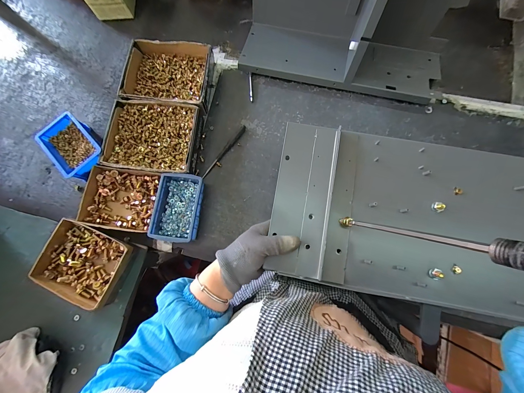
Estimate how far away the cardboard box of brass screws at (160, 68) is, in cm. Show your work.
Edges: (122, 75), (210, 75)
Actual size ≈ 23.0 cm
Size in pixels = 210 - 122 = 88 px
Focal length ≈ 220 px
Depth = focal length * actual size / size in pixels = 220 * 23.0 / 88 = 57.5 cm
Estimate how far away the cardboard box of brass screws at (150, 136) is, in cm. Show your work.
Edges: (104, 136), (199, 136)
Actual size ≈ 22.8 cm
Size in pixels = 199 - 104 = 95 px
Depth = focal length * actual size / size in pixels = 220 * 22.8 / 95 = 52.8 cm
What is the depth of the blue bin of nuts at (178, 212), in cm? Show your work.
Edges: (184, 173), (170, 242)
Actual size ≈ 15.6 cm
Size in pixels = sqrt((184 - 170)^2 + (242 - 173)^2) = 70 px
Depth = focal length * actual size / size in pixels = 220 * 15.6 / 70 = 49.0 cm
